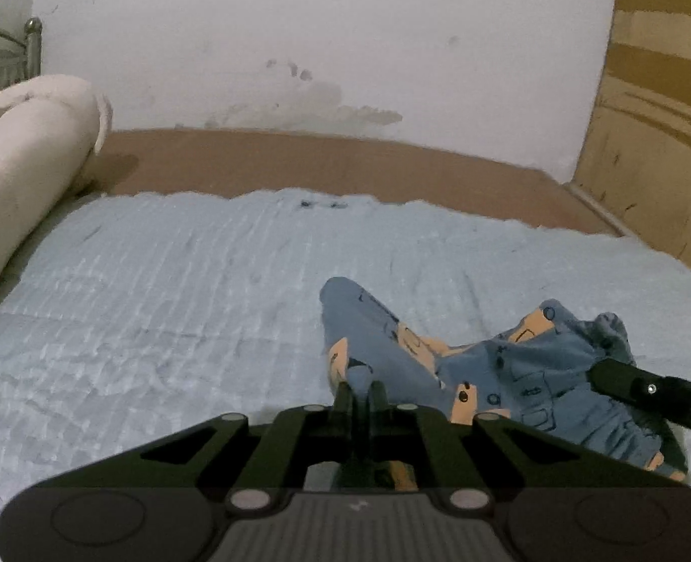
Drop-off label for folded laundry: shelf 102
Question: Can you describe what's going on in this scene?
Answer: A dark gripper is reaching over a bed, with a crumpled piece of printed cloth right by its fingers. Behind the bed is a pale wall with stained, peeling patches, and a wooden surface stands on the right.

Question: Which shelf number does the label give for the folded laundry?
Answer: Shelf 102

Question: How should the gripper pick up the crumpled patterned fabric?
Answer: Pinch a raised fold gently

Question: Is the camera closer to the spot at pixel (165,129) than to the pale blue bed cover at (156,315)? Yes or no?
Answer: no

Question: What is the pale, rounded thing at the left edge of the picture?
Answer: It looks like a plump, cream-coloured pillow or cushion.

